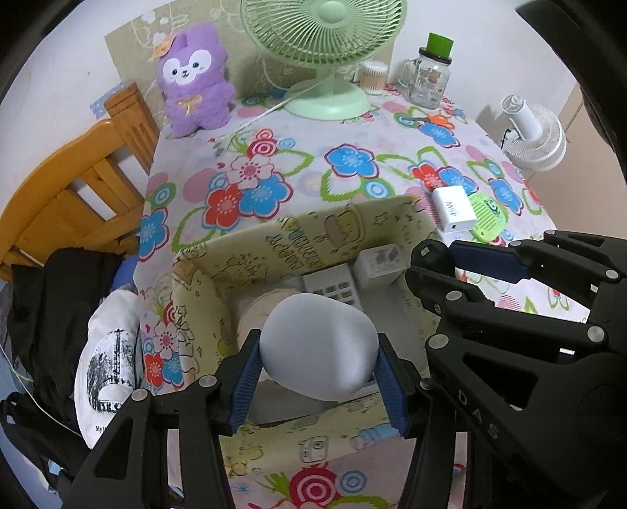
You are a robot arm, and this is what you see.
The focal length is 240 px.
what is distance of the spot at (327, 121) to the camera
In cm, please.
36.4 cm

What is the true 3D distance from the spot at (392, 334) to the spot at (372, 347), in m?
0.132 m

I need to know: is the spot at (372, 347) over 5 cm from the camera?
Yep

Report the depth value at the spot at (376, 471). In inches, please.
6.9 in

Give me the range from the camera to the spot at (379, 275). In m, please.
0.197 m

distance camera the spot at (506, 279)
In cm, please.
10.1 cm

